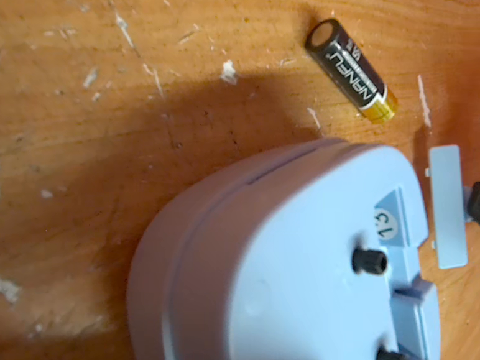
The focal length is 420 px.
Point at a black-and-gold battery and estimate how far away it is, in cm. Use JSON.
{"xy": [355, 80], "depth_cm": 15.8}
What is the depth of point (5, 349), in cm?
8.5
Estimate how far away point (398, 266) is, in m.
0.137
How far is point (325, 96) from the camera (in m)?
0.162
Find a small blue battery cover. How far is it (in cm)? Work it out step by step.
Position in the image: (448, 207)
Edges: (442, 146), (453, 268)
Apparent size = √((453 - 442)² + (268 - 146)²) = 122 px
Real size ≈ 6.3 cm
Depth = focal length · real size / apparent size = 420 · 6.3 / 122 = 21.7 cm
